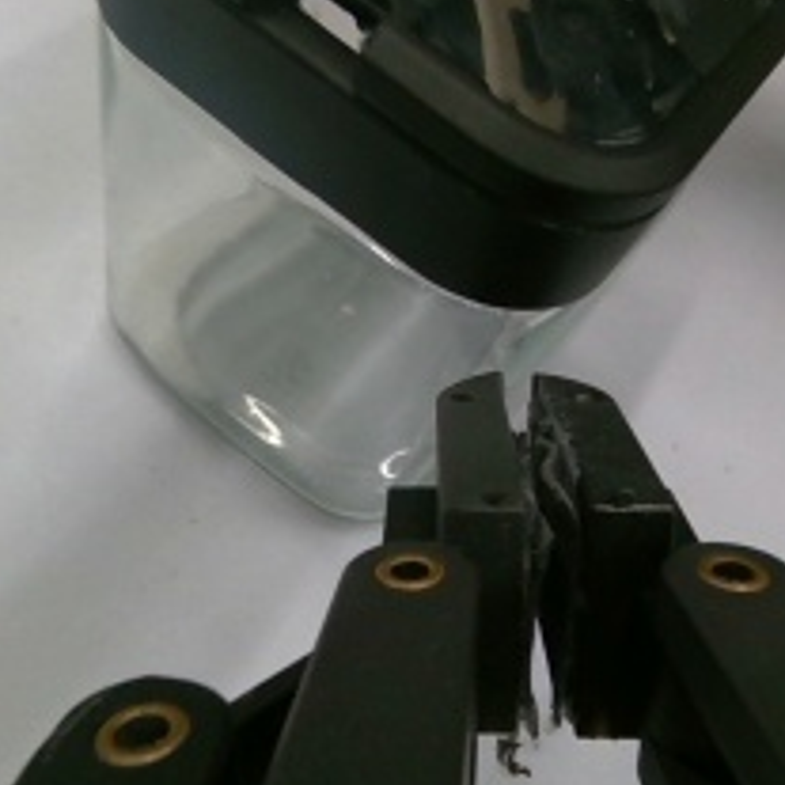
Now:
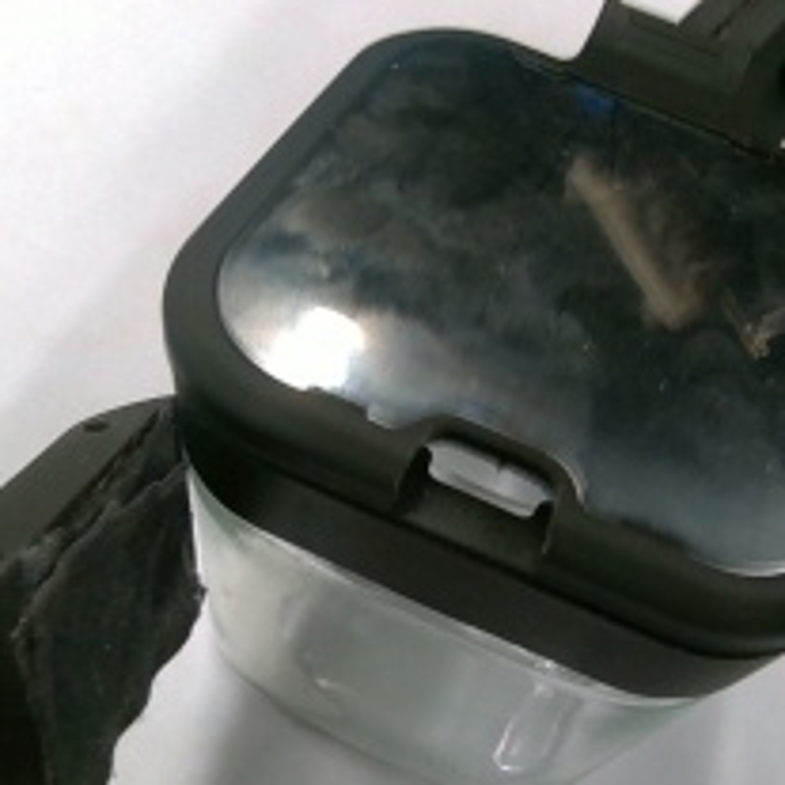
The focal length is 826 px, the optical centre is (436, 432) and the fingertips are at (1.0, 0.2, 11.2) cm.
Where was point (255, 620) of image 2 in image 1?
[137, 245]
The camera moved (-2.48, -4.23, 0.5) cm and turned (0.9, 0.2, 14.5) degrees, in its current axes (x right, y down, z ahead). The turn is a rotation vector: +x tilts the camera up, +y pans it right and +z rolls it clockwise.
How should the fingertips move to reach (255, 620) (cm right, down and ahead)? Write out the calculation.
Match in image 1: (137, 245)
Lens distortion: small
With the camera's turn undone = (137, 245) rotated by (-0.9, -0.2, -14.5) degrees = (99, 339)
Disparity in y = 339 - 620 = -281 px
Pixels from centre = 339 - 432 = -93 px
Depth = (focal length * move down - pixels from centre * move ahead) / disparity = (826 * (-4.23) - (-93) * 0.5) / (-281) = (-3493.98 - (-46.5)) / (-281) = -3447.48 / (-281) = 12.3 cm
Right of the camera = (x - centre x) * depth / focal length = (255 - 436) * 12.3 / 826 = -2.7 cm
Down from the camera = (y - centre y) * depth / focal length = (620 - 432) * 12.3 / 826 = 2.8 cm
Offset = (right, down, depth) - fingertips = (-2.7, 2.8, 12.3) - (1.0, 0.2, 11.2) = (-3.7, 2.6, 1.1) cm
Would closing now pinch that exact spot? no
